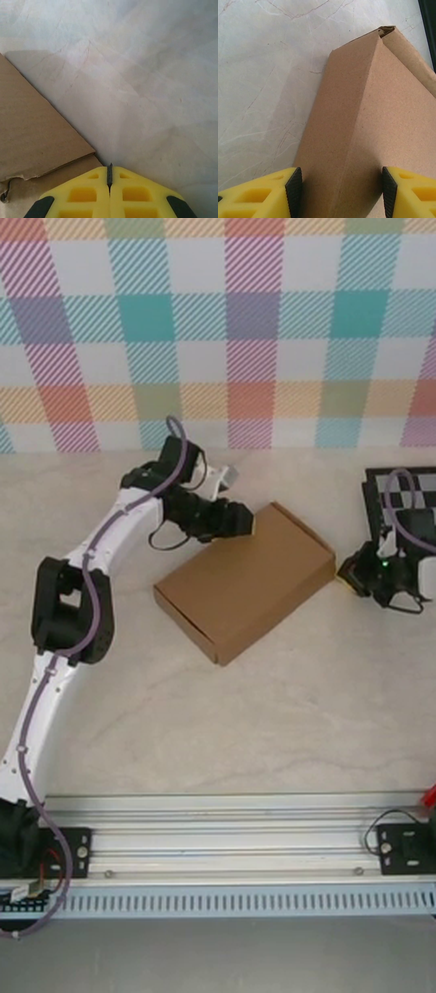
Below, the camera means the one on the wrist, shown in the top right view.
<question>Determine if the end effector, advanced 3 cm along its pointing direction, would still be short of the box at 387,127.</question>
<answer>no</answer>
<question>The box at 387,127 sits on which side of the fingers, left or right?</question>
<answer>right</answer>
